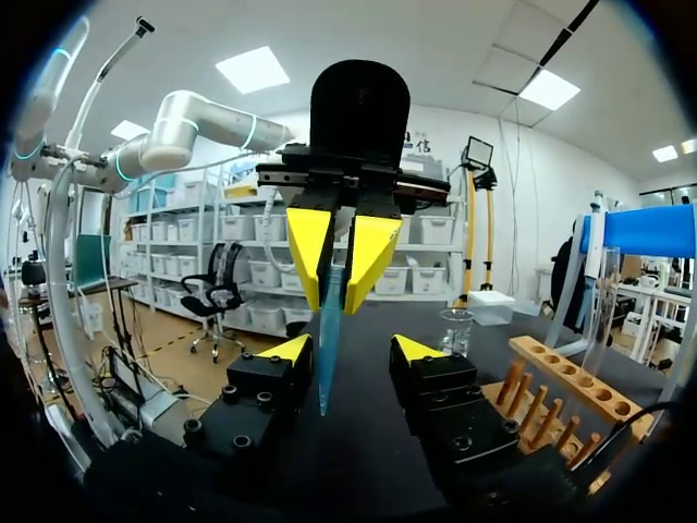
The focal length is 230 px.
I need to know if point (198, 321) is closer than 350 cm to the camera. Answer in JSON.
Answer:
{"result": true}
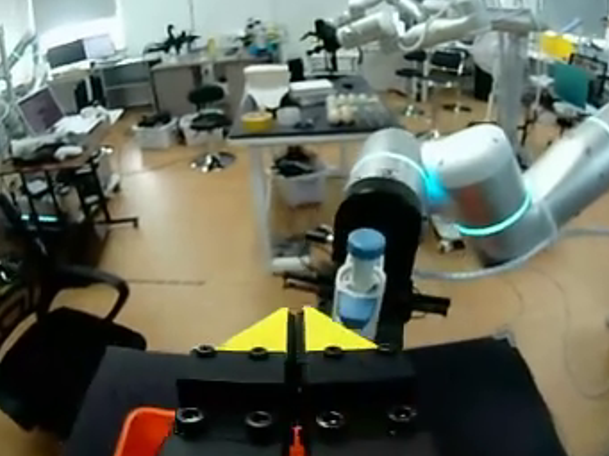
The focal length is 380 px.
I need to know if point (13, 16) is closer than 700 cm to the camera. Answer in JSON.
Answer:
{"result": true}
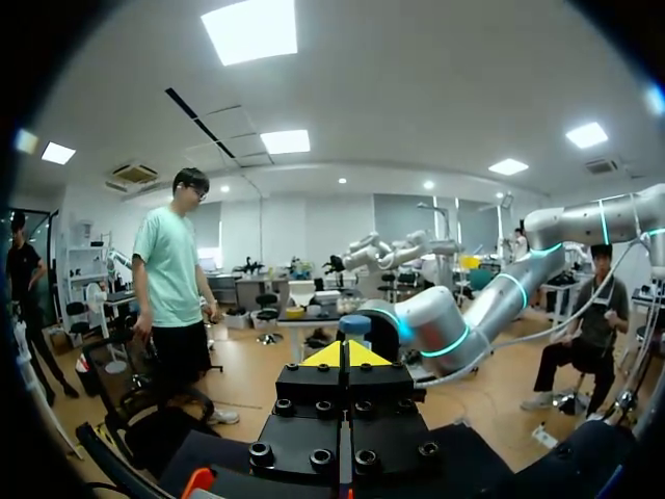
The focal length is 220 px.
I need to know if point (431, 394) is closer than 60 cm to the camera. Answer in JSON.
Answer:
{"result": false}
